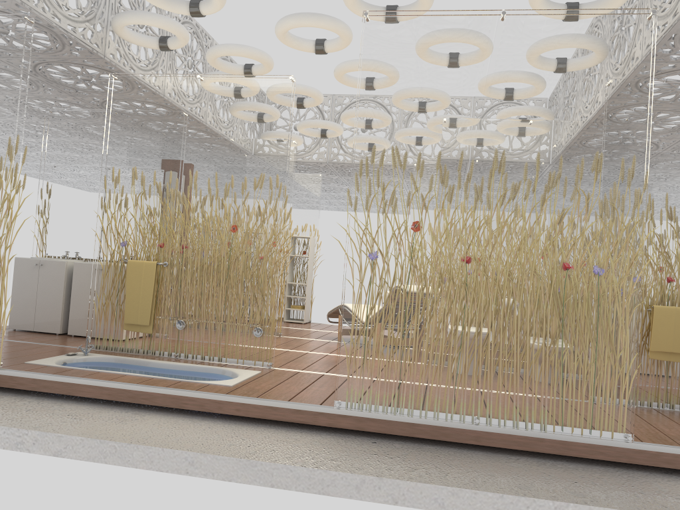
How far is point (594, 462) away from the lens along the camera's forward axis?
142 inches

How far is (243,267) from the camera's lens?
17.2 ft

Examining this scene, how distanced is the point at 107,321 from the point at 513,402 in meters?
3.73

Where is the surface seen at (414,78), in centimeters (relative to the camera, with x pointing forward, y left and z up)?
(379, -48, 114)

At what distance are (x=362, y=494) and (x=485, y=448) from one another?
105 cm

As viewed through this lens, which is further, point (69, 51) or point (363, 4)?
point (69, 51)

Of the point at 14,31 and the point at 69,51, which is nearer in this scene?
the point at 14,31

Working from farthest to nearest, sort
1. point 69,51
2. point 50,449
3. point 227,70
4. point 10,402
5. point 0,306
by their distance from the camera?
point 227,70
point 69,51
point 0,306
point 10,402
point 50,449

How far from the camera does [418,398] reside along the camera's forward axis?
12.1ft

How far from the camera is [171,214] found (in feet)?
17.7

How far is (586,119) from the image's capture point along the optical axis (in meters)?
3.59

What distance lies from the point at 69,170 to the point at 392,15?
15.7ft

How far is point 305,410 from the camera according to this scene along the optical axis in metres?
3.84

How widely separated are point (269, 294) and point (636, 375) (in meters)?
2.95

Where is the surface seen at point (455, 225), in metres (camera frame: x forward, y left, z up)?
(3.70, -0.72, 0.19)

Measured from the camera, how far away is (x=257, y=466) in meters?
3.16

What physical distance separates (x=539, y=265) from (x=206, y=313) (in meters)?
2.98

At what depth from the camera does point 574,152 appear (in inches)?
142

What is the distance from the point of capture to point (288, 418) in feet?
12.6

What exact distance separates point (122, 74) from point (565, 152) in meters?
4.09

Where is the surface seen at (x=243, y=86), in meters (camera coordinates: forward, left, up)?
(5.33, 0.87, 1.52)

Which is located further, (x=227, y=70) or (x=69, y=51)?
(x=227, y=70)

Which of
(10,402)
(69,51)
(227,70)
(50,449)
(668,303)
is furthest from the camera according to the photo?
(227,70)
